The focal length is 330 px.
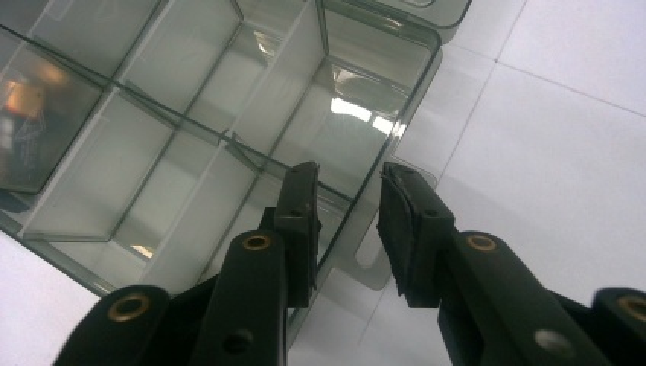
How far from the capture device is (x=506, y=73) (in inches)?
5.87

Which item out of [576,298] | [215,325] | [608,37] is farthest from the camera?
[608,37]

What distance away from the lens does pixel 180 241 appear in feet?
0.377

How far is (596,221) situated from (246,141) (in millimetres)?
142

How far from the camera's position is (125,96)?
0.125 meters

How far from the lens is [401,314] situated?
0.132 metres

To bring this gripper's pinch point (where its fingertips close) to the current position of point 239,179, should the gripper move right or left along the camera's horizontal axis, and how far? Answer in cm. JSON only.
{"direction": "left", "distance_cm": 4.2}

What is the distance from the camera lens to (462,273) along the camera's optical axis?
0.214 feet

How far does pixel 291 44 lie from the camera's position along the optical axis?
122 mm

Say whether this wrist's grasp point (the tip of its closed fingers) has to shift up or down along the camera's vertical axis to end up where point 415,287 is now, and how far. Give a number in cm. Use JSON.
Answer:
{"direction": "down", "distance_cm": 1.8}

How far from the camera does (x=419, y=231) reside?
2.92 inches

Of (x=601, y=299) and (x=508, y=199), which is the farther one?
(x=508, y=199)

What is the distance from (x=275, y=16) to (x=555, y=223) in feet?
0.522

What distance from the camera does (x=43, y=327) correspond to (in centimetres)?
14.7

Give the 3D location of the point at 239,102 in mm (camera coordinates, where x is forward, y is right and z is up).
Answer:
(159, -39, 39)

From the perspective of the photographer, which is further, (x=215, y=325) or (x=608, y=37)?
(x=608, y=37)

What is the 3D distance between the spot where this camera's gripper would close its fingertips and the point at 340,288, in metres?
0.045

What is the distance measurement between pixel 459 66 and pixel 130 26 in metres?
0.162

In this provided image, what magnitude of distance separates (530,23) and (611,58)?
0.121ft

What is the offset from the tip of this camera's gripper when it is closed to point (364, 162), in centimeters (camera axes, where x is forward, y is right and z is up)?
(3.4, 1.0, 1.6)

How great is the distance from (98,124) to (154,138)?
2.9 cm

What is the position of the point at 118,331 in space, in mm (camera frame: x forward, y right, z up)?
(50, -31, -23)

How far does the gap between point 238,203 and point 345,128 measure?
58 millimetres

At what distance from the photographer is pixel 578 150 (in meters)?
0.139

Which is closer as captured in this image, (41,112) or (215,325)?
(215,325)

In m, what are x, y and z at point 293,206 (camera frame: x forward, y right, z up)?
(0.076, -0.007, -0.005)

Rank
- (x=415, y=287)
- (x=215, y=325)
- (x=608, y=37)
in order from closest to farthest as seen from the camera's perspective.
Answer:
1. (x=215, y=325)
2. (x=415, y=287)
3. (x=608, y=37)
